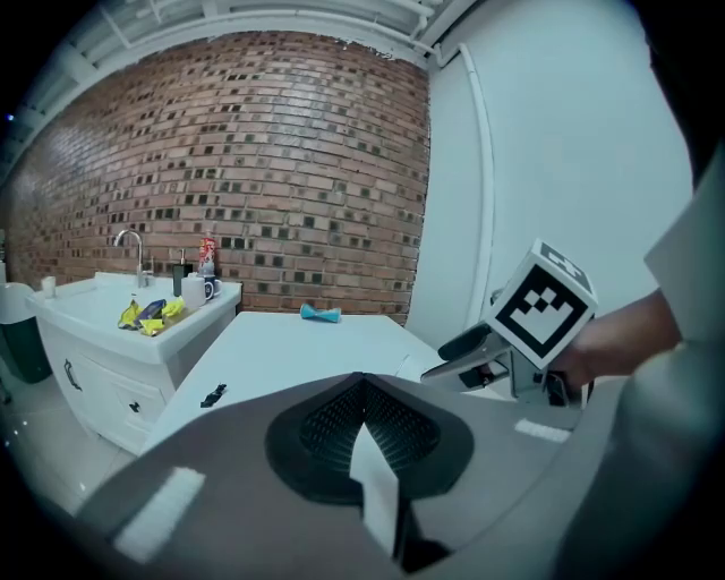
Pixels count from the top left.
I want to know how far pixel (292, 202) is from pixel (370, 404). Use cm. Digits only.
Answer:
76.3
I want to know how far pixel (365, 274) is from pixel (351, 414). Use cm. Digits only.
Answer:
73.5
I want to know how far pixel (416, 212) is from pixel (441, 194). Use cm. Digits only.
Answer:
15.6
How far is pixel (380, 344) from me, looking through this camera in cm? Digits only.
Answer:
47.7
